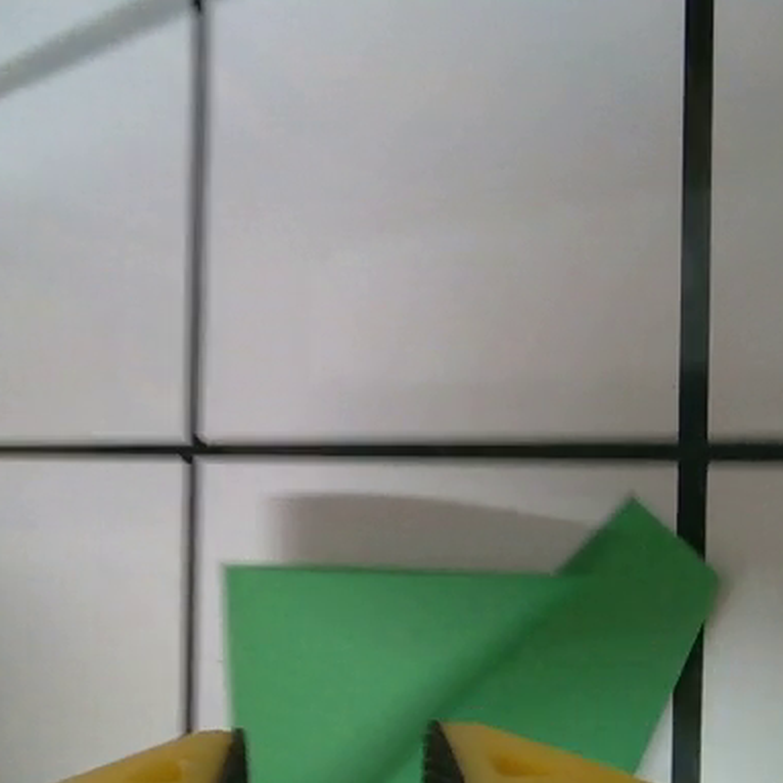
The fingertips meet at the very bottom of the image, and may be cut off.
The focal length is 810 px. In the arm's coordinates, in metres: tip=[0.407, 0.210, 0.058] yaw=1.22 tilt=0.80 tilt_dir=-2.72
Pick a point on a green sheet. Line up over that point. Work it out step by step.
Green sheet: at (346, 657)
Going straight down, the gripper lands at: (506, 700)
Error right in the picture ≈ -0.031 m
Error up in the picture ≈ 0.005 m
Picture right, in the arm's axes = (cos(yaw), sin(yaw)) = (cos(1.22), sin(1.22)) = (0.344, 0.939)
Picture up, in the arm's axes = (-sin(yaw), cos(yaw)) = (-0.939, 0.344)
Move = error right · picture right + error up · picture up = -0.031 · (0.344, 0.939) + 0.005 · (-0.939, 0.344) = (-0.015, -0.027) m
Goal = tip + move = (0.407, 0.210) + (-0.015, -0.027) = (0.392, 0.183) m
Length of the move = √((-0.015)² + (-0.027)²) = 0.031 m
Already lined up (within 0.02 m)? 0.031 ≥ 0.02, so no
